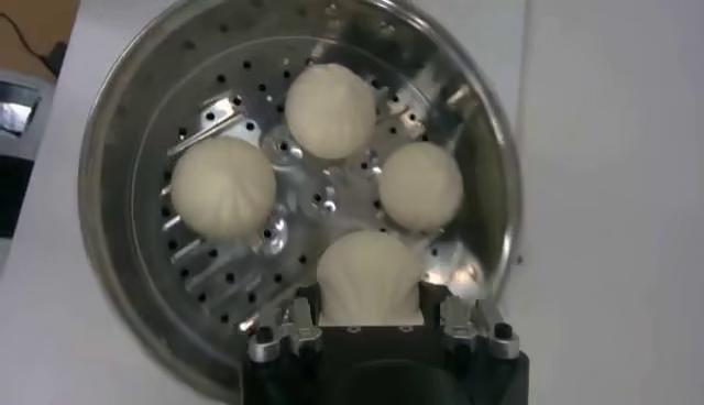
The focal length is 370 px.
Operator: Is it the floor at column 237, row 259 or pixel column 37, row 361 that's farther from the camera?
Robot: pixel column 37, row 361
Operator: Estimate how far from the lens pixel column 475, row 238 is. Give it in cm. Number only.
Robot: 30.4
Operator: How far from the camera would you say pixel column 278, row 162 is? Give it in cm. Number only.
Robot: 30.0
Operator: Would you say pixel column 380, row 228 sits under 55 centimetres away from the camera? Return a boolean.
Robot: True
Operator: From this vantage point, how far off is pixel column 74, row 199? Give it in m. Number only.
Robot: 0.391
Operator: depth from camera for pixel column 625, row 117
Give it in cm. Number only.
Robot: 57.9
